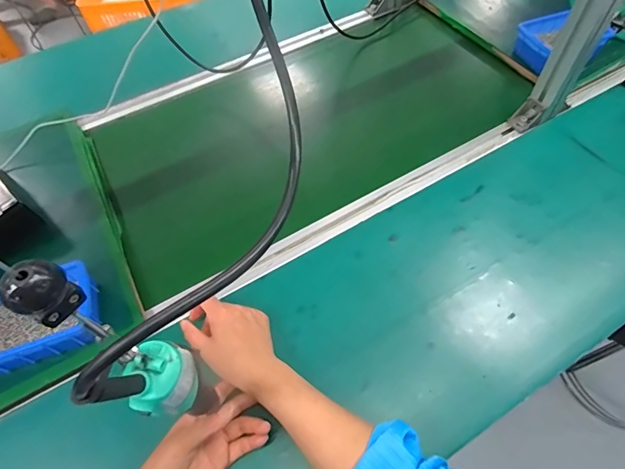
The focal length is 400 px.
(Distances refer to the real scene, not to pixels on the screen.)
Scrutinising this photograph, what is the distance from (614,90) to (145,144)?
879 mm

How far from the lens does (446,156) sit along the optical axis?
65.8 cm

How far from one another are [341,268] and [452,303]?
156 millimetres

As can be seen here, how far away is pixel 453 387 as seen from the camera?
471 mm

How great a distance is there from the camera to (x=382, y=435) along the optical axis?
1.281ft

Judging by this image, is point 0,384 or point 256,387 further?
point 0,384

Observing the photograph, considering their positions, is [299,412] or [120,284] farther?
[120,284]

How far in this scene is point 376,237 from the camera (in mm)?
587

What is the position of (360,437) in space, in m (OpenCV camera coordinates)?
(0.049, 0.200, 0.405)

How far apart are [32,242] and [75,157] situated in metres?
0.162

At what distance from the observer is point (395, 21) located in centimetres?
89.8

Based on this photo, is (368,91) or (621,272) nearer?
(621,272)

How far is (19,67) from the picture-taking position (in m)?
0.868

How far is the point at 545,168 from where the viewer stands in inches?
24.73

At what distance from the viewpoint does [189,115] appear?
77.0cm

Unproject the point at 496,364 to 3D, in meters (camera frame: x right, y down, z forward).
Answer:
(0.223, 0.156, 0.486)

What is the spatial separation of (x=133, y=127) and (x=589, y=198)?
0.796 meters

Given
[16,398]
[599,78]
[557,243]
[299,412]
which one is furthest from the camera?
[599,78]

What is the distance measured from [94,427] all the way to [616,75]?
1.050 metres

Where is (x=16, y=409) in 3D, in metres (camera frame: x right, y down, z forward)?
(-0.354, 0.208, 0.496)

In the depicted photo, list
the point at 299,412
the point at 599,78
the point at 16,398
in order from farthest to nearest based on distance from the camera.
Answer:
the point at 599,78 → the point at 16,398 → the point at 299,412

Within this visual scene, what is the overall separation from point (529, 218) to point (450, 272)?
0.153 meters

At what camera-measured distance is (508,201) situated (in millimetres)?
602
